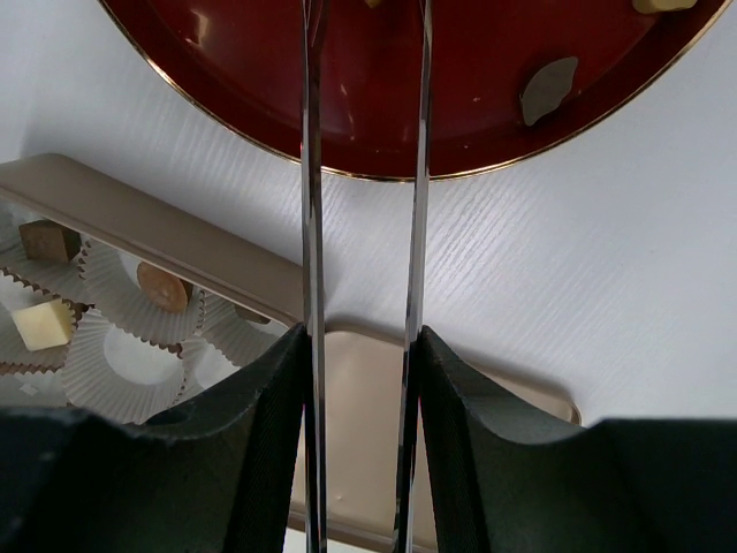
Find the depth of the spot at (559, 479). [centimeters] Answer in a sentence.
The spot at (559, 479) sits 4.3 centimeters from the camera.
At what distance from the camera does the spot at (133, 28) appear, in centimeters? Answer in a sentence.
The z-distance from the camera to the spot at (133, 28) is 19.5 centimeters.
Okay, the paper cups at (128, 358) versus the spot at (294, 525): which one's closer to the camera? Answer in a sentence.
Of the paper cups at (128, 358) and the spot at (294, 525), nearest the camera position is the paper cups at (128, 358).
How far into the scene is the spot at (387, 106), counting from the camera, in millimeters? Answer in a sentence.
The spot at (387, 106) sits 221 millimeters from the camera.
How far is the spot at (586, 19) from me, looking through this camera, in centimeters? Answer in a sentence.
The spot at (586, 19) sits 20.2 centimeters from the camera.
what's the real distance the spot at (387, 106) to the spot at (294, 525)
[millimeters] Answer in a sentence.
The direct distance between the spot at (387, 106) and the spot at (294, 525) works out to 311 millimeters.
